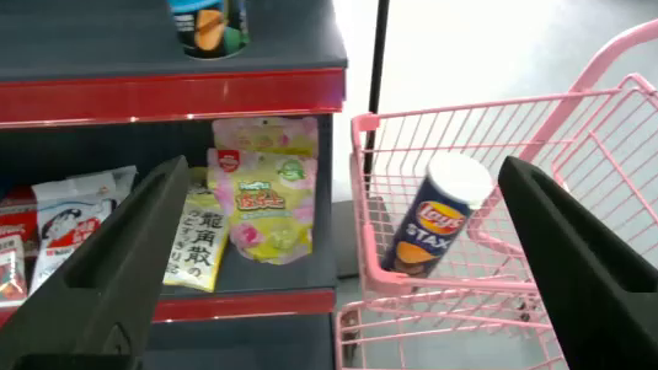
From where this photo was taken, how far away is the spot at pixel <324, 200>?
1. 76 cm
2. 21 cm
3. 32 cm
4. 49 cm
1. 76 cm
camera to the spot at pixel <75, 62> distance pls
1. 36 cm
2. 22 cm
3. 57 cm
1. 36 cm
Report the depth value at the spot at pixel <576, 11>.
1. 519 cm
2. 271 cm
2. 271 cm
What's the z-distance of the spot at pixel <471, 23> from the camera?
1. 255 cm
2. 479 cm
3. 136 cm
1. 255 cm
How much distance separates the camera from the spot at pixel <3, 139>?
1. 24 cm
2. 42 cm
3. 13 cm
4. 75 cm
4. 75 cm
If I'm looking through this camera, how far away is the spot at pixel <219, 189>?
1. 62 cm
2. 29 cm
1. 62 cm
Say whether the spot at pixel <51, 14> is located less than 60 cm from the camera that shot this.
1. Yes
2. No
1. Yes
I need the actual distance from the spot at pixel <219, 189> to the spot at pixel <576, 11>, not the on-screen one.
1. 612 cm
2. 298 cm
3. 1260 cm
2. 298 cm
